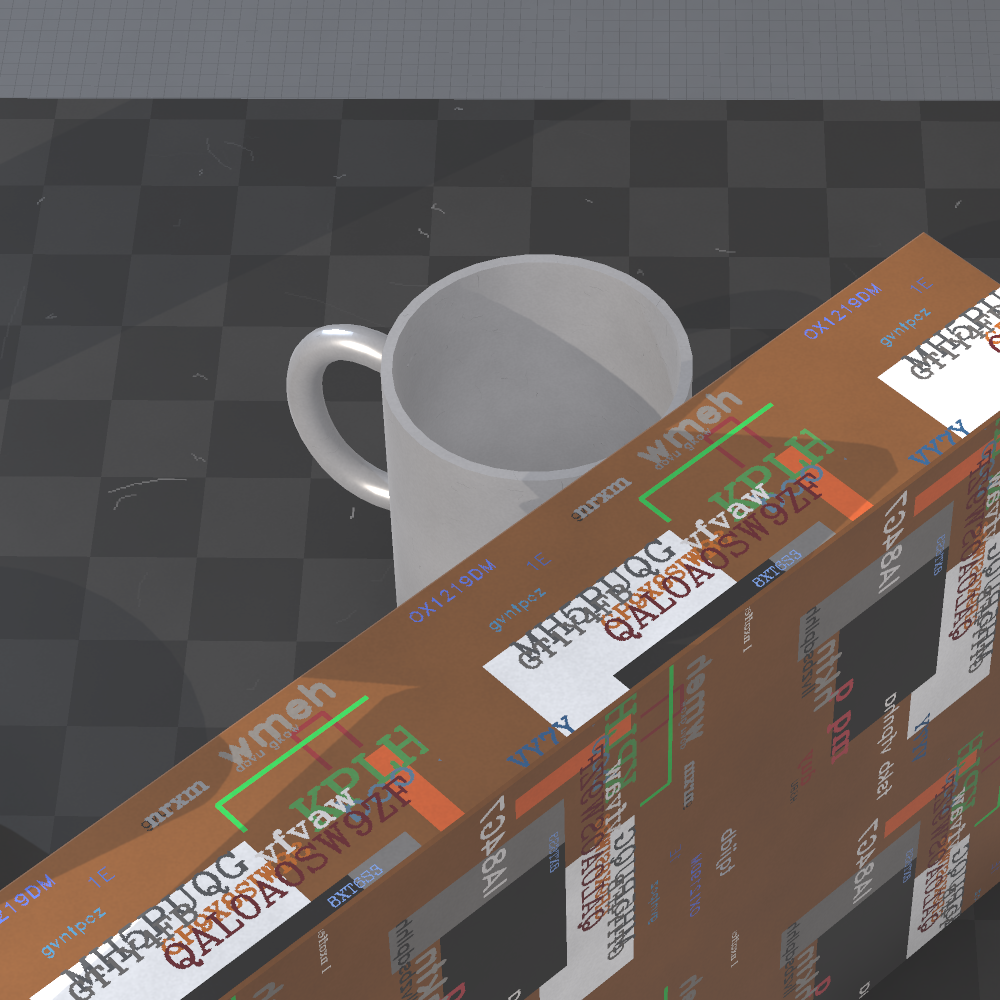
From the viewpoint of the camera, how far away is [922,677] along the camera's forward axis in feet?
2.797

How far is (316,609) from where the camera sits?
3.375 ft

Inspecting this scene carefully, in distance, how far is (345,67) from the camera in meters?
2.479

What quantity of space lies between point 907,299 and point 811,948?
0.561 ft

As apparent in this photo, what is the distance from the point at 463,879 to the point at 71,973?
8.6 centimetres

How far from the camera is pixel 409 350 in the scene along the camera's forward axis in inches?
38.46

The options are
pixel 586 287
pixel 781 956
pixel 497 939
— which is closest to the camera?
pixel 497 939

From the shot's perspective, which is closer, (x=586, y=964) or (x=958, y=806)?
(x=586, y=964)

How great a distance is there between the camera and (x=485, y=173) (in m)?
1.145

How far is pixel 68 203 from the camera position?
114.0cm

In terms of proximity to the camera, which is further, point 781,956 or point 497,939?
point 781,956

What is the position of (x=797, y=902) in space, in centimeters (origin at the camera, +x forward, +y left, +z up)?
(87.5, -7.1, -9.6)

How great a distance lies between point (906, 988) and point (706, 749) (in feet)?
0.570

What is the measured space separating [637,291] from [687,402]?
17.0 centimetres

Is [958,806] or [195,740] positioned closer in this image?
[958,806]

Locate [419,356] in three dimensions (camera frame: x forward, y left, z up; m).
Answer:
(0.984, 0.022, 0.039)

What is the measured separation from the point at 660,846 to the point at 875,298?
0.438 feet

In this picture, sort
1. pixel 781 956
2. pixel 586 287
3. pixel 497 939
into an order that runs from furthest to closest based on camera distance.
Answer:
pixel 586 287 → pixel 781 956 → pixel 497 939

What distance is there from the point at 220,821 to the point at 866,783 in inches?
7.59

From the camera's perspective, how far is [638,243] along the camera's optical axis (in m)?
1.122

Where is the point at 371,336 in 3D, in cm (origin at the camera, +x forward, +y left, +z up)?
(98.1, 3.4, 4.4)

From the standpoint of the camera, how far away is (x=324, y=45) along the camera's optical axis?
249.4 cm

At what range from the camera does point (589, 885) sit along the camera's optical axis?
79.0 centimetres
